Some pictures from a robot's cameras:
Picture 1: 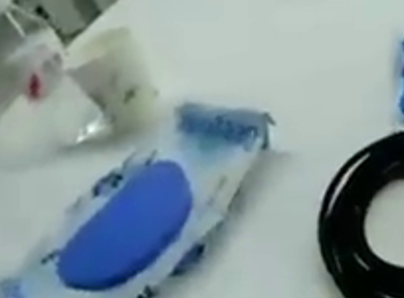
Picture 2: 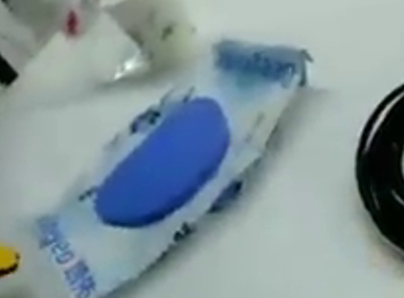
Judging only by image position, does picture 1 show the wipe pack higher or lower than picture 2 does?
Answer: lower
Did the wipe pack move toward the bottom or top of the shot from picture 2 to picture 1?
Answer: bottom
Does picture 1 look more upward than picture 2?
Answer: yes
